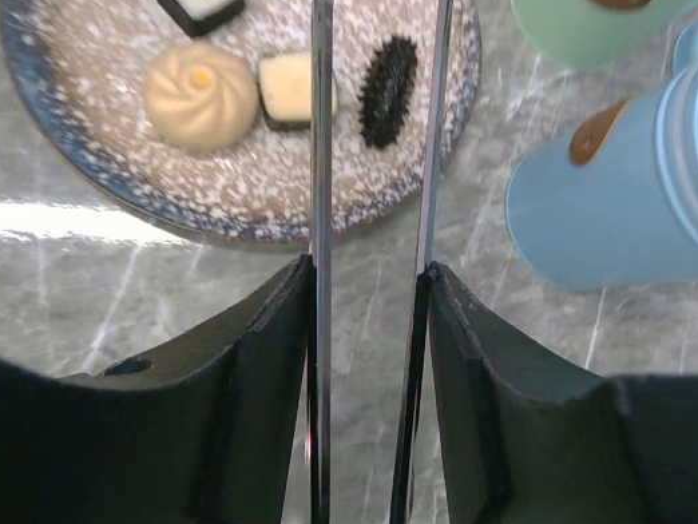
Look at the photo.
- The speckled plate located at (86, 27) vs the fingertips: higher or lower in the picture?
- Higher.
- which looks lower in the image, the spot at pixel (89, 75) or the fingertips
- The fingertips.
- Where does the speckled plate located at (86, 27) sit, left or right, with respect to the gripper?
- Left.
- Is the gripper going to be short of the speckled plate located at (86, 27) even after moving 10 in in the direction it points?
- Nope
